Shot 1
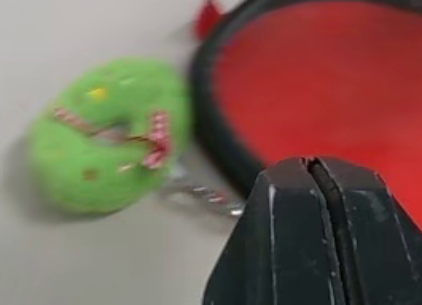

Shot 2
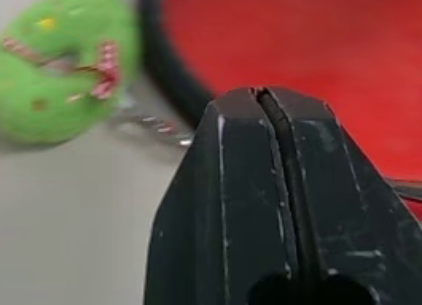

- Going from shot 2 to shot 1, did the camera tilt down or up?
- Up
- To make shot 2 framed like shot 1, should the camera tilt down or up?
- Up
